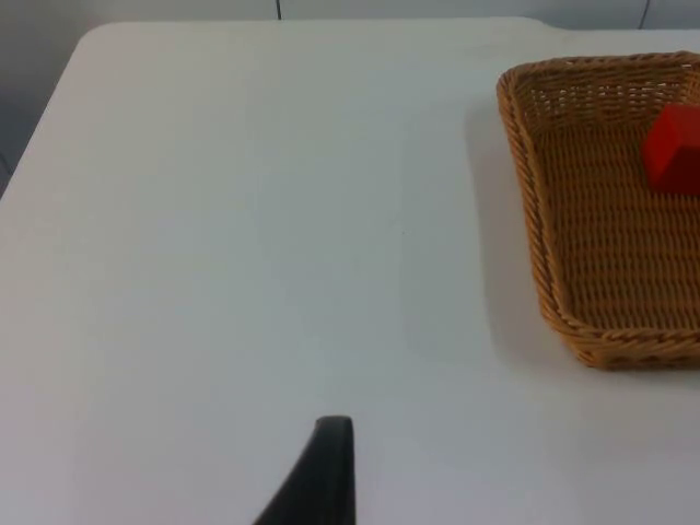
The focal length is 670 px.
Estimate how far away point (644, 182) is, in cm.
56.3
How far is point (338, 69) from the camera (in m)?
0.699
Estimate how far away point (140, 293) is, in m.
0.506
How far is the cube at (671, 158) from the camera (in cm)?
52.7
